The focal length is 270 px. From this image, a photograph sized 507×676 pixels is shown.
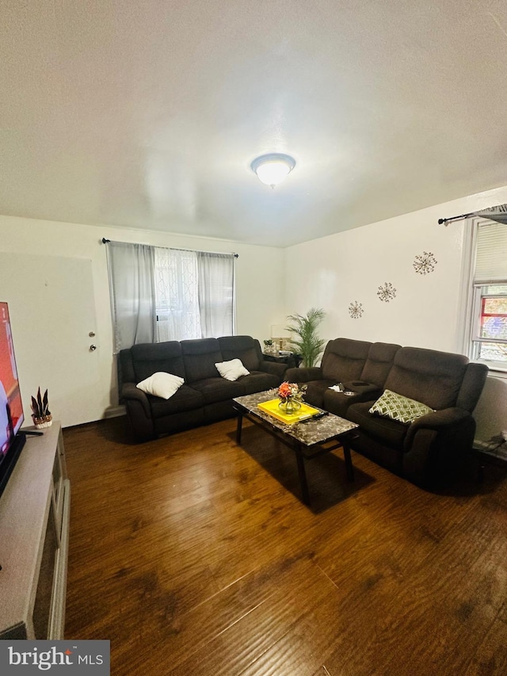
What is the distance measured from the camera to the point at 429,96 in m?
1.28

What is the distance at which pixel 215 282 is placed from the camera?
13.6 ft

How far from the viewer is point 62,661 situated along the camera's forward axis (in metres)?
0.96

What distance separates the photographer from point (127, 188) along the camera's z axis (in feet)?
7.49

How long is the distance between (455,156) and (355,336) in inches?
90.8

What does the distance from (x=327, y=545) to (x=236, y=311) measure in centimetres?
341

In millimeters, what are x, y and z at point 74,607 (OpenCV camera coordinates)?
(-879, 1319, 1305)

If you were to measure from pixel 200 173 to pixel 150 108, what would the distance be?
2.36 ft

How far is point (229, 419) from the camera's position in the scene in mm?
3473

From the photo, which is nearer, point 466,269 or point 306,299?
point 466,269

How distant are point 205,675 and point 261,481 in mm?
1200

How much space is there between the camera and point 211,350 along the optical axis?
4.00 metres

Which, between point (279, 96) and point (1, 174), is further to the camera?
point (1, 174)

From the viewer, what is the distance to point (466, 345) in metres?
2.73

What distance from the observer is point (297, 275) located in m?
4.69

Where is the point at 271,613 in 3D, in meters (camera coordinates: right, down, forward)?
(0.09, 1.33, 1.29)

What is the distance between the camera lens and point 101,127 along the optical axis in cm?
147

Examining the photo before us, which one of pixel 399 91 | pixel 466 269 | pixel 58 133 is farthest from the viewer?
pixel 466 269

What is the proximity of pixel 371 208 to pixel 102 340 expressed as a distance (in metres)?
3.59

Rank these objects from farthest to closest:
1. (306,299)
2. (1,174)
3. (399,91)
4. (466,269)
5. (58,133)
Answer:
1. (306,299)
2. (466,269)
3. (1,174)
4. (58,133)
5. (399,91)

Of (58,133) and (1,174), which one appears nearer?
(58,133)

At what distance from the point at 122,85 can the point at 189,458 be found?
270cm

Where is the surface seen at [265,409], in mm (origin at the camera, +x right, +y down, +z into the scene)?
(116, 672, 2512)
